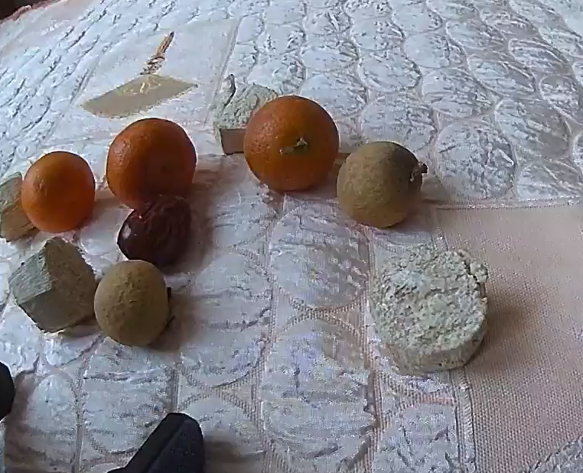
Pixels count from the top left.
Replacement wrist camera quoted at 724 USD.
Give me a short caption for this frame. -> Fruit and pale chunks on a quilted cover
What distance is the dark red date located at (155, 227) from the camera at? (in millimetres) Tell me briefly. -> The camera is 149 mm from the dark red date located at (155, 227).
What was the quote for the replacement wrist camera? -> 724 USD
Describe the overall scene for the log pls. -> Three orange citrus fruits, two round tan fruits and a dark reddish-brown date-like fruit sit on a light quilted cover. Several pale, rough-textured chunks are among them, including a round one on the right. Dark gripper tips show at the lower left edge.
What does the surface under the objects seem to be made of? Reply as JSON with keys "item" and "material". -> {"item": "surface under the objects", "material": "quilted fabric"}
